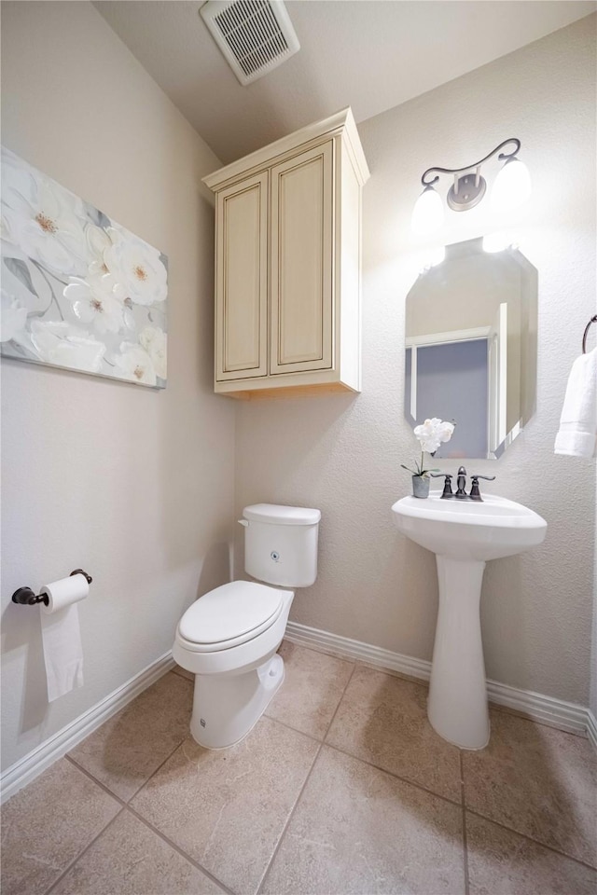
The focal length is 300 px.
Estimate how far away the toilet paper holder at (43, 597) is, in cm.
87.7
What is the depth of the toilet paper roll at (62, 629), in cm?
92.2
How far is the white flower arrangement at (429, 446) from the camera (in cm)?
122.4
